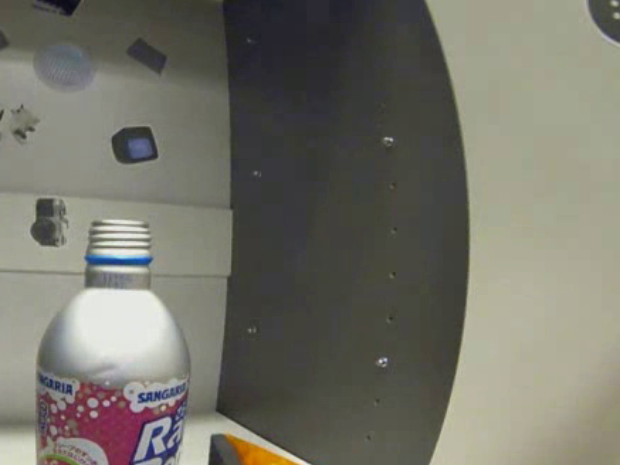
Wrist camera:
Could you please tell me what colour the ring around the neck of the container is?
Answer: Blue
What's the depth to the bottle seen at (x=114, y=437)?
Answer: ~13.0 centimeters.
From the camera, how far is point (x=214, y=160)?
Answer: ~43.5 centimeters.
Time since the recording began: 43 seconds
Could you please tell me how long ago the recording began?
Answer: 43 seconds
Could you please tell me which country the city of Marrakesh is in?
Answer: Marrakesh is in Morocco.
Point (x=389, y=116) is it farther from camera than point (x=284, y=158)?
Answer: No.
I'm checking: point (x=71, y=367) further than 20 centimeters from the camera?
Answer: No.
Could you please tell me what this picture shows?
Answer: It shows a silver metal bottle without a cap, with a pink Sangaria label, in front of a pale surface with small pictures on it and a large dark curved panel with screws or holes.
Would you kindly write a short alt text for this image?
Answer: An open metallic drink bottle beside a dark curved panel.
